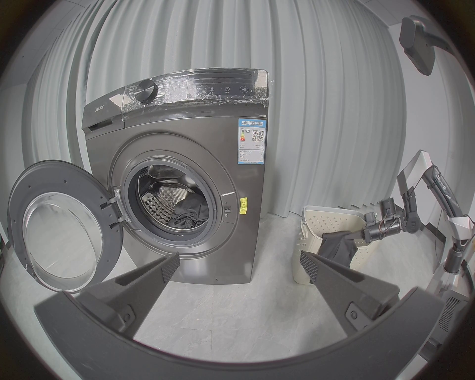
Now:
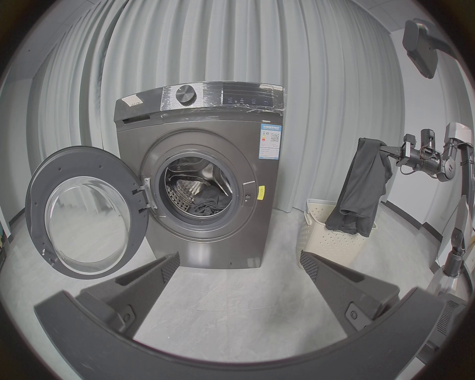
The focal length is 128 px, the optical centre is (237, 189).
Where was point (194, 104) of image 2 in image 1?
[155, 101]
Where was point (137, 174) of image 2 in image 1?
[106, 186]
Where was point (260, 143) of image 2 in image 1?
[239, 144]
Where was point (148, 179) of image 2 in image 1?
[117, 190]
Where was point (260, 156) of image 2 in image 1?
[240, 161]
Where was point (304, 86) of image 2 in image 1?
[299, 79]
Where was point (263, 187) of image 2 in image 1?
[245, 199]
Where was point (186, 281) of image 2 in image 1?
[170, 296]
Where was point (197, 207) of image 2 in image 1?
[177, 218]
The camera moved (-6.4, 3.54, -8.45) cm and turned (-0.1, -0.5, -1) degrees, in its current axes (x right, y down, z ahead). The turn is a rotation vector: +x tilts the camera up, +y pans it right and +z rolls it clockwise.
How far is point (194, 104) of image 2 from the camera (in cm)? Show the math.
Match in image 1: (155, 101)
Lens distortion: too large to triangulate
Estimated depth ~ 32.2 cm
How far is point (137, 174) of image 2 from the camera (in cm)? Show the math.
Match in image 1: (106, 186)
Lens distortion: too large to triangulate
Estimated depth ~ 41.1 cm
